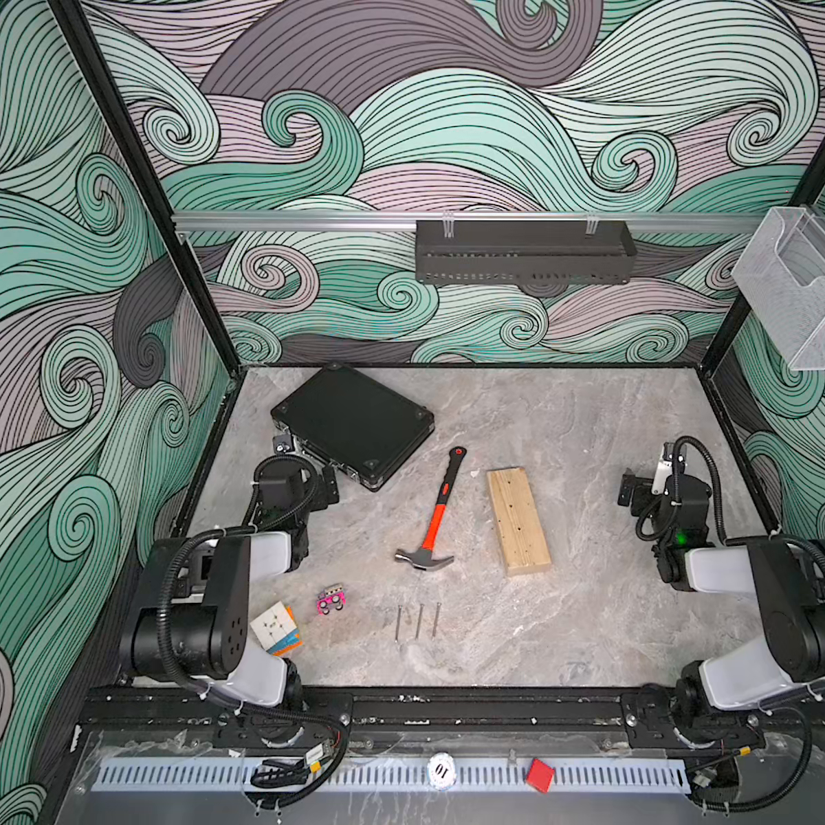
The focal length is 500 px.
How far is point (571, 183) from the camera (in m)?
0.93
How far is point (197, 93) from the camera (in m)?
0.81
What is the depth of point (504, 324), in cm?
119.3
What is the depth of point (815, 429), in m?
0.93
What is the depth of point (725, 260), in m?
1.05
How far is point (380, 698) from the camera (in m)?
0.78
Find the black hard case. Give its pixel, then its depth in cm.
(341, 414), 105.9 cm
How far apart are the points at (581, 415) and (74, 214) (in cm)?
100.2
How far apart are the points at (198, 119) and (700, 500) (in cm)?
100.7
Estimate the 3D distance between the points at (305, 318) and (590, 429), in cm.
70.0
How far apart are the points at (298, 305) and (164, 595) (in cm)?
81.8
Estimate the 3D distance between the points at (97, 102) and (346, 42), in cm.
41.0
